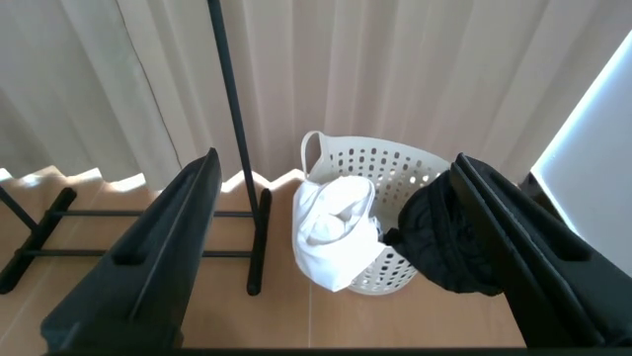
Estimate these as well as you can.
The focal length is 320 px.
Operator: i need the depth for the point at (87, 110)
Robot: 101.2 centimetres.
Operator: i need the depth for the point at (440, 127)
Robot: 107.9 centimetres.
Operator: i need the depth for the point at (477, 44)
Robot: 87.0 centimetres.
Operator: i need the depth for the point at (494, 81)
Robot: 95.2 centimetres.
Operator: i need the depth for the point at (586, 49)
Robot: 87.7 centimetres.
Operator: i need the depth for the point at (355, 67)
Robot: 94.2 centimetres.
